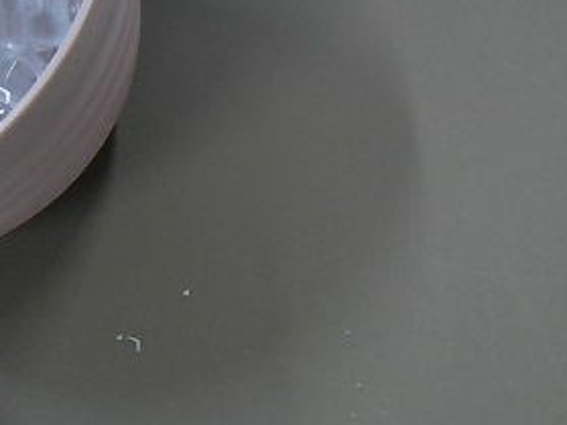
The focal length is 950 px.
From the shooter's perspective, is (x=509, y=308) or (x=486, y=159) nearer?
(x=509, y=308)

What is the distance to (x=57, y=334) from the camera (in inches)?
14.52

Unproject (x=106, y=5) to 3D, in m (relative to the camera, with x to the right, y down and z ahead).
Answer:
(-0.056, -0.066, 0.317)

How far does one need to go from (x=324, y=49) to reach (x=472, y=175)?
0.278ft

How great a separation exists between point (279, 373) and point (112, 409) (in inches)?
2.47

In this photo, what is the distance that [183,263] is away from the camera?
0.367 metres

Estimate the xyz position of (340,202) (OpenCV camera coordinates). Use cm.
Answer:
(2.2, -0.4, 36.0)

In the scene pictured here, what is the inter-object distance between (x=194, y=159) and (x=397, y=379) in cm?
12.3

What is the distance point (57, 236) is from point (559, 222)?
19.5 cm

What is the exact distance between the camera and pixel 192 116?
39.3 cm

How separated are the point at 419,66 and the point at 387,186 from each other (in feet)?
0.175

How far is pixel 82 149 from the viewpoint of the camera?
0.342 metres

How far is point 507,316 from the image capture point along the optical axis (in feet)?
1.066

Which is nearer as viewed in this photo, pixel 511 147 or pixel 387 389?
pixel 387 389

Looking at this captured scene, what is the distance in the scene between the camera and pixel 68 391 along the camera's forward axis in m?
0.358

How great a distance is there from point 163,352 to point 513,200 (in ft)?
0.461

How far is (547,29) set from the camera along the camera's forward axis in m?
0.367

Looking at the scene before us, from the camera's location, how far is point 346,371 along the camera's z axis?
1.091ft

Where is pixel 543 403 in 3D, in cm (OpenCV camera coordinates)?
(8.8, 6.5, 30.9)

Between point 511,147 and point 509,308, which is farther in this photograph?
point 511,147

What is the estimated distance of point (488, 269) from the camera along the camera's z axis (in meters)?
0.334
